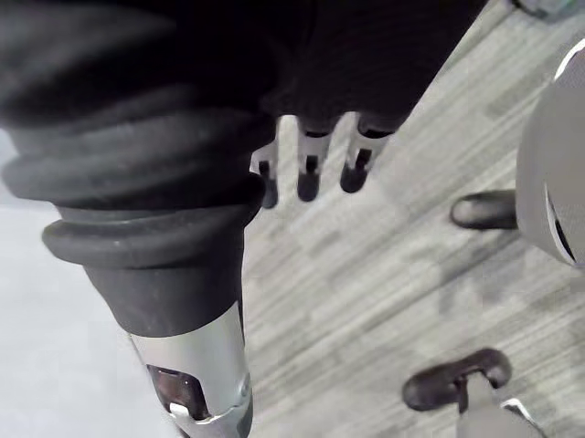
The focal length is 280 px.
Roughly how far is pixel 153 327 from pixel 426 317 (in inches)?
22.15

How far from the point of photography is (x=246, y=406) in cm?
10.8

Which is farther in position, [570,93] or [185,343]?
[570,93]

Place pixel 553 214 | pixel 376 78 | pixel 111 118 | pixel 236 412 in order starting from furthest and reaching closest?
pixel 553 214, pixel 236 412, pixel 376 78, pixel 111 118

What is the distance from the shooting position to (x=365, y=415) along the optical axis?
56.5 centimetres

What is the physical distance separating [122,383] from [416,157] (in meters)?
0.840

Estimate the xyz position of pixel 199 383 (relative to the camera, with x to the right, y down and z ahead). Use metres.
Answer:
(-0.024, 0.044, 0.078)

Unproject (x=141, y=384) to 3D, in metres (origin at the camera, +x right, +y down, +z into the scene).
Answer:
(-0.362, 0.396, 0.696)

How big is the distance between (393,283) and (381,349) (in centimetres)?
13.7

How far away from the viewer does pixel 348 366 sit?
22.78 inches

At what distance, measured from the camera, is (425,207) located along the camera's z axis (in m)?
0.533

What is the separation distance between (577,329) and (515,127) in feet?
1.146

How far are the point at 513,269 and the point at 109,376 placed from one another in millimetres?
874

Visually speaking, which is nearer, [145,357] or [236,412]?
[145,357]

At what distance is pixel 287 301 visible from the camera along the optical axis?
2.091ft

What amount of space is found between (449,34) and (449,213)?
0.529 m

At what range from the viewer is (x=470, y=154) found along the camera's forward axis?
50.8 cm

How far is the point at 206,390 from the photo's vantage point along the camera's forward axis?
79 millimetres

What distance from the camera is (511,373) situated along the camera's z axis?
0.464 m

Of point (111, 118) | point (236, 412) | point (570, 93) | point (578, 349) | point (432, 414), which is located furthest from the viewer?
point (432, 414)

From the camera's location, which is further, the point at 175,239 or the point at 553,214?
the point at 553,214

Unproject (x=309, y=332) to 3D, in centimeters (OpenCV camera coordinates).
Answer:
(5.5, 23.3, 61.4)

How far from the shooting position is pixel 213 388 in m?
0.079
